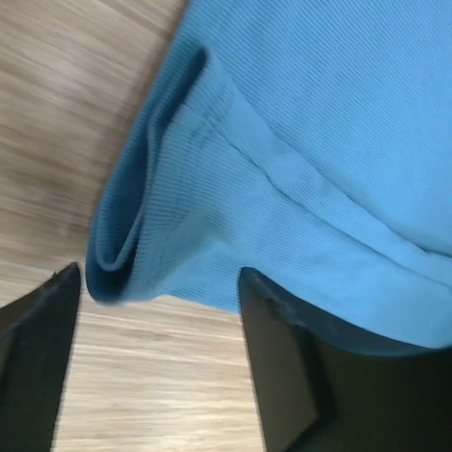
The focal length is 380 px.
Q: What forward distance along the tool axis separates the fingertips from the ribbed cloth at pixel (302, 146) (metres)?
A: The ribbed cloth is 0.067 m ahead.
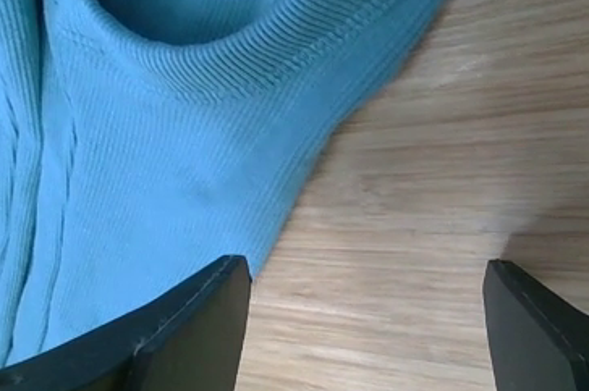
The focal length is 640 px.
Q: What forward distance along the tool axis separates the fingertips from the ribbed cloth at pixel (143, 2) (metres)?
A: The ribbed cloth is 0.064 m ahead.
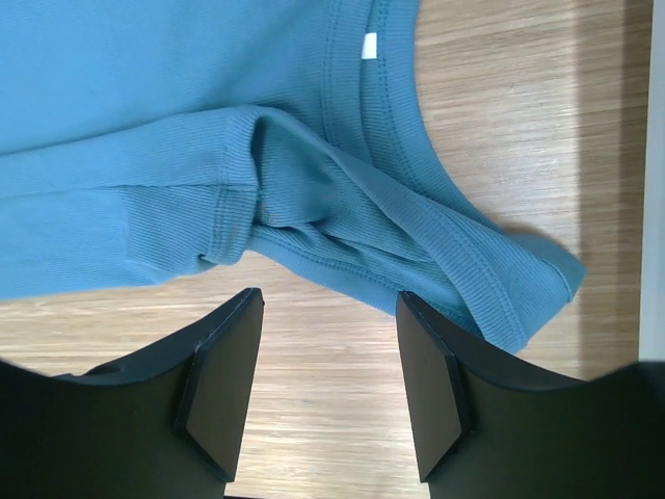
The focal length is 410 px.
Q: What forward distance along the tool axis separates the fingertips from the ribbed cloth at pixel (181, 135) (metres)?
A: The ribbed cloth is 0.096 m ahead.
